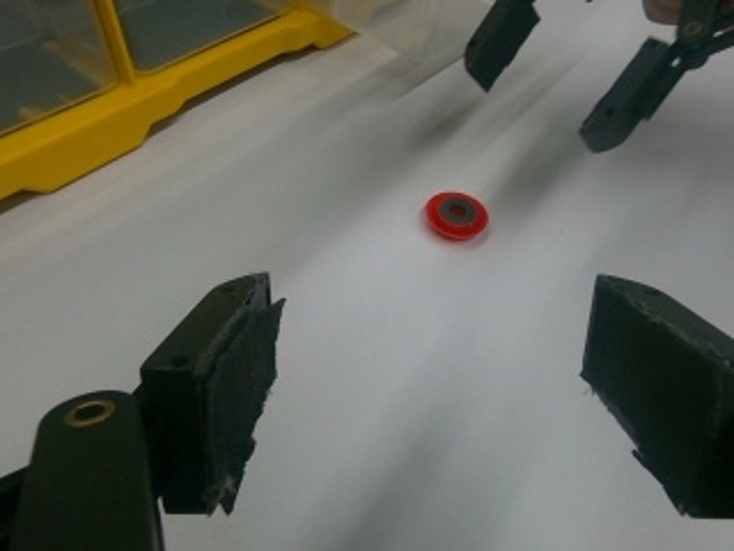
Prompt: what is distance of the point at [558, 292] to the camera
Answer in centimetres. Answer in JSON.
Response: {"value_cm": 21.5}

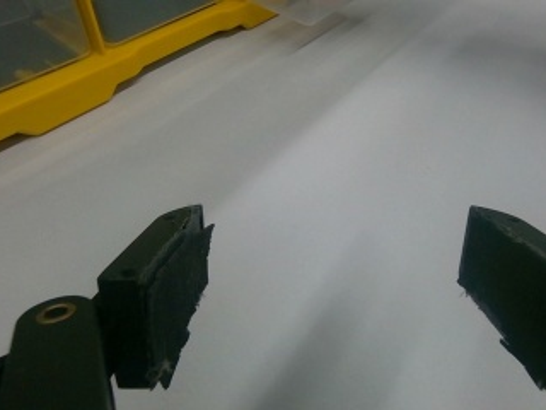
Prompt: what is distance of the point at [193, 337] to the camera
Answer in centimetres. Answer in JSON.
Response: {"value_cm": 16.2}

